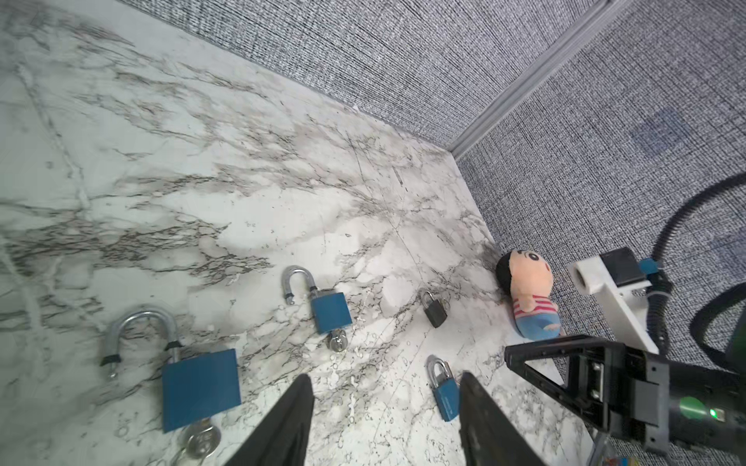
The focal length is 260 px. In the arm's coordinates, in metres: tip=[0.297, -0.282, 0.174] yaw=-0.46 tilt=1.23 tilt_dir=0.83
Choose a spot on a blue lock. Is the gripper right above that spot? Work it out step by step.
Blue lock: pixel (444, 400)
Going straight down, the gripper lands at: (246, 428)
Offset right in the image ≈ 0.005 m
Offset up in the image ≈ -0.005 m (measured in the arm's xy plane; from this camera angle, the point appears above the landing spot)
Image right, in the arm's axes = (cos(yaw), sin(yaw)) = (cos(-0.46), sin(-0.46)) = (0.896, -0.444)
Image up, in the arm's axes = (-sin(yaw), cos(yaw)) = (0.444, 0.896)
Move = offset right × image right + offset up × image up = 0.005 × (0.896, -0.444) + (-0.005) × (0.444, 0.896) = (0.002, -0.007) m
Goal = tip + move = (0.297, -0.282) + (0.002, -0.007) = (0.299, -0.289) m
Length of the move = √(0.002² + (-0.007)²) = 0.007 m
Lined up (within 0.02 m)? 0.007 < 0.02, so yes
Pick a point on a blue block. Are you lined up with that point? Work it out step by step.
Blue block: pixel (200, 381)
Going straight down, the gripper lands at: (246, 428)
Offset right in the image ≈ -0.042 m
Offset up in the image ≈ 0.024 m
Image right, in the arm's axes = (cos(yaw), sin(yaw)) = (cos(-0.46), sin(-0.46)) = (0.896, -0.444)
Image up, in the arm's axes = (-sin(yaw), cos(yaw)) = (0.444, 0.896)
Move = offset right × image right + offset up × image up = -0.042 × (0.896, -0.444) + 0.024 × (0.444, 0.896) = (-0.027, 0.040) m
Goal = tip + move = (0.297, -0.282) + (-0.027, 0.040) = (0.270, -0.242) m
Length of the move = √((-0.027)² + 0.040²) = 0.048 m
Lined up (within 0.02 m)? 0.048 ≥ 0.02, so no
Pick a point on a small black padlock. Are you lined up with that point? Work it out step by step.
Small black padlock: pixel (436, 314)
Going straight down, the gripper lands at: (246, 428)
Offset right in the image ≈ 0.218 m
Offset up in the image ≈ 0.134 m
Image right, in the arm's axes = (cos(yaw), sin(yaw)) = (cos(-0.46), sin(-0.46)) = (0.896, -0.444)
Image up, in the arm's axes = (-sin(yaw), cos(yaw)) = (0.444, 0.896)
Move = offset right × image right + offset up × image up = 0.218 × (0.896, -0.444) + 0.134 × (0.444, 0.896) = (0.255, 0.023) m
Goal = tip + move = (0.297, -0.282) + (0.255, 0.023) = (0.552, -0.259) m
Length of the move = √(0.255² + 0.023²) = 0.256 m
Lined up (within 0.02 m)? 0.256 ≥ 0.02, so no
